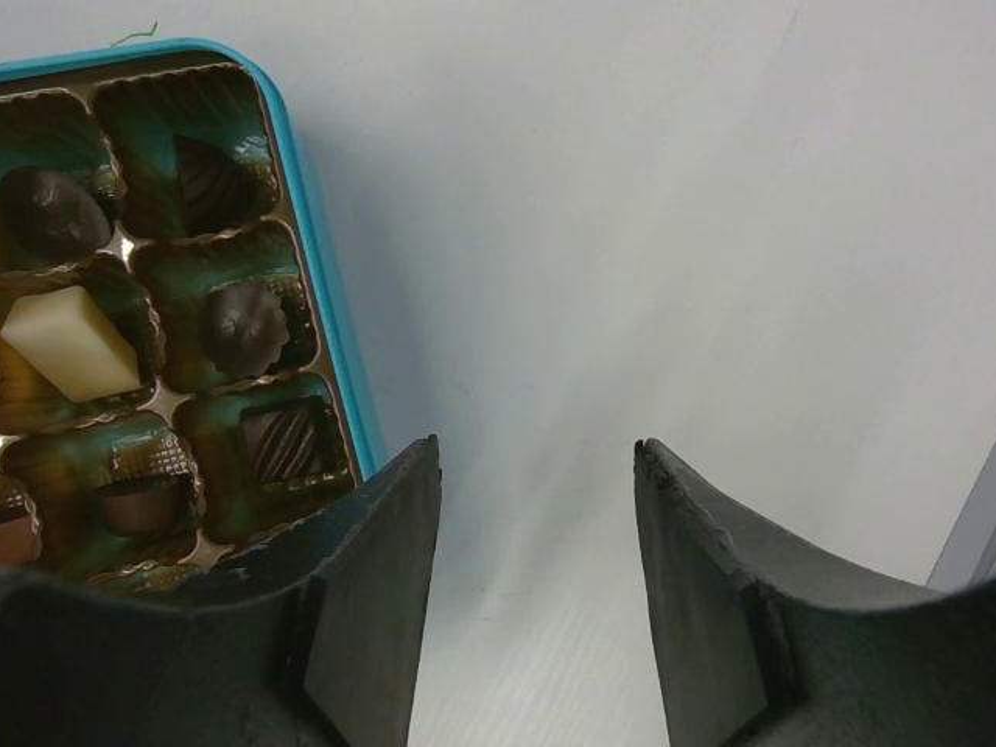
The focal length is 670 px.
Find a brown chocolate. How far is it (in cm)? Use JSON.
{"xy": [140, 501], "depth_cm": 19.8}
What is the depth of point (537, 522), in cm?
24.9
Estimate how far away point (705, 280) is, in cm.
26.2
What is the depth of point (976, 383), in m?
0.288
